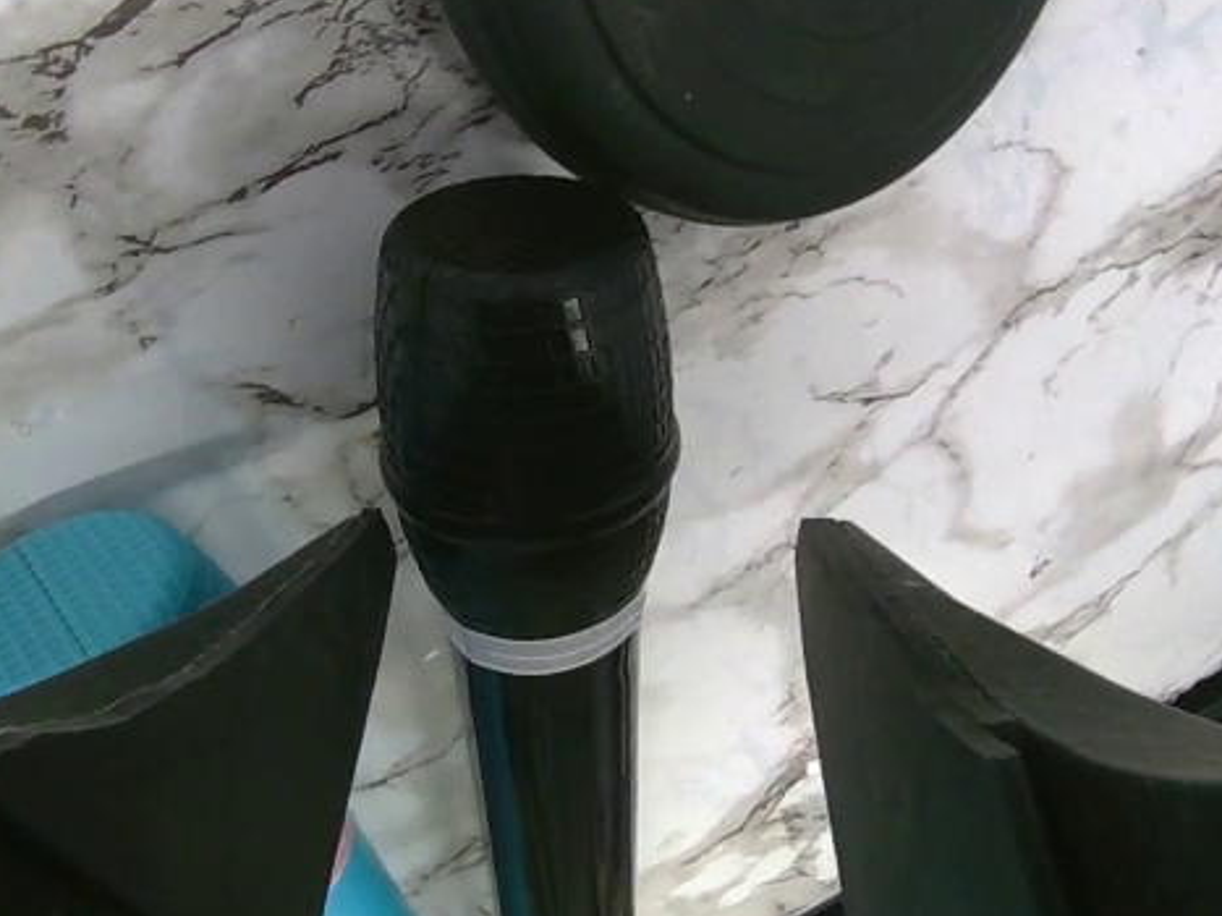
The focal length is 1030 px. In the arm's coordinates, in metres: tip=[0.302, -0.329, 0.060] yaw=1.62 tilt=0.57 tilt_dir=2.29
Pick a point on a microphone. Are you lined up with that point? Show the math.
Microphone: at (524, 378)
Spot straight below the gripper: (601, 544)
Offset right in the image ≈ -0.010 m
Offset up in the image ≈ 0.031 m
Image right, in the arm's axes = (cos(yaw), sin(yaw)) = (cos(1.62), sin(1.62)) = (-0.049, 0.999)
Image up, in the arm's axes = (-sin(yaw), cos(yaw)) = (-0.999, -0.049)
Move = offset right × image right + offset up × image up = -0.010 × (-0.049, 0.999) + 0.031 × (-0.999, -0.049) = (-0.030, -0.012) m
New position = tip + move = (0.302, -0.329) + (-0.030, -0.012) = (0.272, -0.341) m
Length of the move = √((-0.030)² + (-0.012)²) = 0.032 m
Lined up (within 0.02 m)? 0.032 ≥ 0.02, so no
